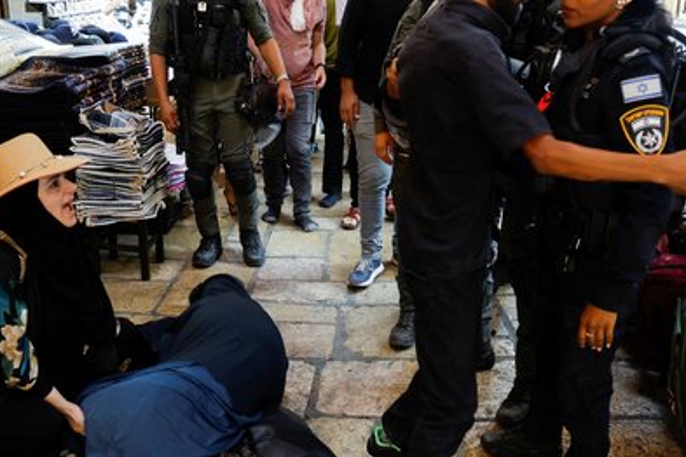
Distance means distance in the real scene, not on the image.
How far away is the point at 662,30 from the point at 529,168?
53cm

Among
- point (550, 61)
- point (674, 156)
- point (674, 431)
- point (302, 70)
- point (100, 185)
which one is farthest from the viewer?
point (302, 70)

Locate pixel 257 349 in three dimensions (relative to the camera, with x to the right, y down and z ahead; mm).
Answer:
(-323, 458, 2860)

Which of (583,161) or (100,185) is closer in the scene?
(583,161)

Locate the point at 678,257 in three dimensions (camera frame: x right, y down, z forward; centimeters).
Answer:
(148, 13, 334)

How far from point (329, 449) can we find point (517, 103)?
1458mm

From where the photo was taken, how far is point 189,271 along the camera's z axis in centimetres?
456

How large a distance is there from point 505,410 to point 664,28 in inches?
61.5

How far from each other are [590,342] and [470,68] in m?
0.85

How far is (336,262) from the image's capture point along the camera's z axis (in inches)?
184

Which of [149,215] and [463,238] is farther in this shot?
[149,215]

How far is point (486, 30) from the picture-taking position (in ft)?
5.91

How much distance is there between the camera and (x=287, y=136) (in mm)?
5082

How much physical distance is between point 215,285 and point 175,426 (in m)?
0.97

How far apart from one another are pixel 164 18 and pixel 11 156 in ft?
7.07

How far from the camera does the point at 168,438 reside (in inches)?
95.0

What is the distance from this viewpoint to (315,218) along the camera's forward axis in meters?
5.44

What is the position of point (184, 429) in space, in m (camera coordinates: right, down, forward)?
(-0.51, 0.65, 2.45)

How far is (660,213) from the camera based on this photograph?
1.92 meters

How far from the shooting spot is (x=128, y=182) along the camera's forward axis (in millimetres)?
4195

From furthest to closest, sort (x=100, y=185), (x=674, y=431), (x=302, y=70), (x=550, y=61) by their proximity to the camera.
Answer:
(x=302, y=70)
(x=100, y=185)
(x=674, y=431)
(x=550, y=61)

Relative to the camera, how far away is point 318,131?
27.5ft

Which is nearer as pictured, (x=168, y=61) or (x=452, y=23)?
(x=452, y=23)
